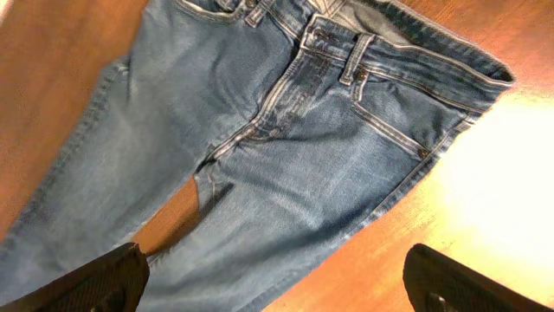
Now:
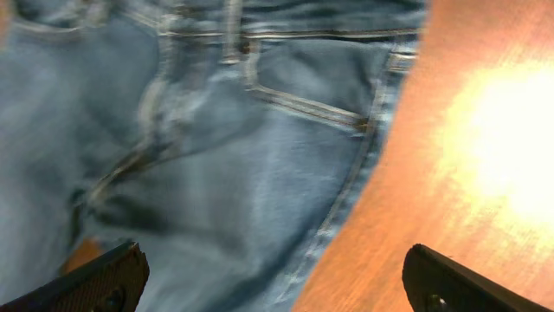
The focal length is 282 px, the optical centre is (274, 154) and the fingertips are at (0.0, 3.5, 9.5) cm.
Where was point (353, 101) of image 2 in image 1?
[423, 136]
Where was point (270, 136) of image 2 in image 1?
[359, 143]
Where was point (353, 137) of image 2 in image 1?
[414, 159]
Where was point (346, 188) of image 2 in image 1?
[398, 189]
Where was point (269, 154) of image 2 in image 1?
[354, 155]
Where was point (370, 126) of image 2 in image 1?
[429, 156]
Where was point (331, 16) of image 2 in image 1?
[431, 80]
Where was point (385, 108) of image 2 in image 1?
[442, 149]
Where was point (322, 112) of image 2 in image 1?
[399, 137]
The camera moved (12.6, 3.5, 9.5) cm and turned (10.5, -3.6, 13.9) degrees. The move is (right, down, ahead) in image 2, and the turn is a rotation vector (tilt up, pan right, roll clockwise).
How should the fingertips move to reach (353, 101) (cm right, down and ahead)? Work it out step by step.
In image 1: (423, 136)
Lens distortion: small
With the camera's turn undone = (423, 136) rotated by (-10.5, 3.6, -13.9) degrees = (442, 149)
Disparity in x = 442 - 353 = 89 px
Pixels from centre = 442 - 274 = 168 px
Depth = (focal length * move right - pixels from centre * move ahead) / disparity = (282 * 12.6 - 168 * 9.5) / 89 = (3553.2 - 1596) / 89 = 1957.2 / 89 = 22.0 cm
Right of the camera = (x - centre x) * depth / focal length = (353 - 274) * 22.0 / 282 = 6.2 cm
Down from the camera = (y - centre y) * depth / focal length = (101 - 154) * 22.0 / 282 = -4.1 cm
Offset = (right, down, depth) - fingertips = (6.2, -4.1, 22.0) - (0.0, 3.5, 9.5) = (6.2, -7.6, 12.5) cm
Between the fingers? no
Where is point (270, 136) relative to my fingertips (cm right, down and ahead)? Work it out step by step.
In image 1: (359, 143)
Lens distortion: small
With the camera's turn undone = (359, 143) rotated by (-10.5, 3.6, -13.9) degrees = (380, 172)
Disparity in x = 380 - 270 = 110 px
Pixels from centre = 380 - 274 = 106 px
Depth = (focal length * move right - pixels from centre * move ahead) / disparity = (282 * 12.6 - 106 * 9.5) / 110 = (3553.2 - 1007) / 110 = 2546.2 / 110 = 23.1 cm
Right of the camera = (x - centre x) * depth / focal length = (270 - 274) * 23.1 / 282 = -0.3 cm
Down from the camera = (y - centre y) * depth / focal length = (136 - 154) * 23.1 / 282 = -1.5 cm
Offset = (right, down, depth) - fingertips = (-0.3, -1.5, 23.1) - (0.0, 3.5, 9.5) = (-0.3, -5.0, 13.6) cm
Between the fingers? no
